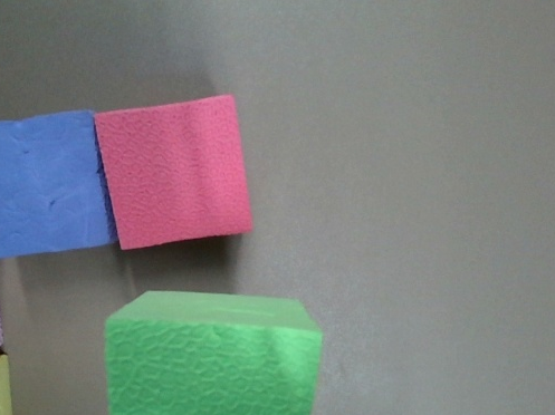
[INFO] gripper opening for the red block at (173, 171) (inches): 2.3
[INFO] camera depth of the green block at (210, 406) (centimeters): 11.9
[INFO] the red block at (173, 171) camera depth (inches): 7.3
